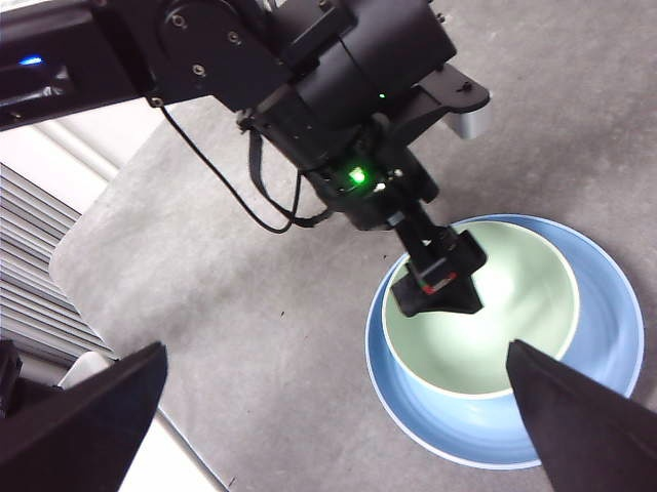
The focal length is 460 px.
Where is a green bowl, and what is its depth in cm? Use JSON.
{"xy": [455, 353], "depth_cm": 37.7}
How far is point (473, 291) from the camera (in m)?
0.327
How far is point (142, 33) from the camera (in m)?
0.204
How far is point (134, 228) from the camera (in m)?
0.688
